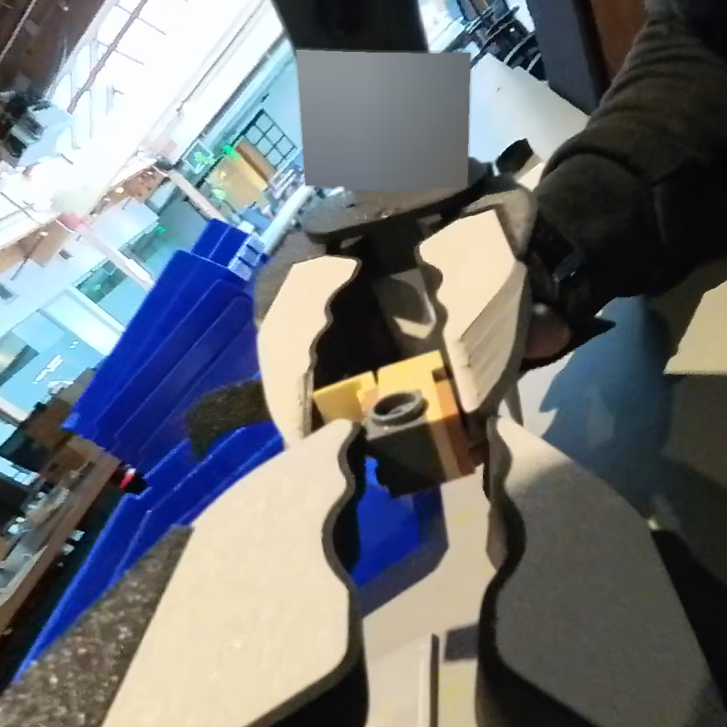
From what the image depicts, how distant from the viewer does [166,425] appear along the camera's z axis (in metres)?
0.758

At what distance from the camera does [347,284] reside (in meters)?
0.193

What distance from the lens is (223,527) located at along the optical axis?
0.302 feet

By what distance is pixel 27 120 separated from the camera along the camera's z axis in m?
5.850

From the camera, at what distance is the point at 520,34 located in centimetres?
384.5

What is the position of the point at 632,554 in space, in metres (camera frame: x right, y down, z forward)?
(0.041, 0.029, 0.080)

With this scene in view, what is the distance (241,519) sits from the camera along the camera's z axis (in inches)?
3.69

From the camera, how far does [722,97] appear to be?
32.2 cm

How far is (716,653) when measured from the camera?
6.2cm

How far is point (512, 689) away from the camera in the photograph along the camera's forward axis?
0.200 ft
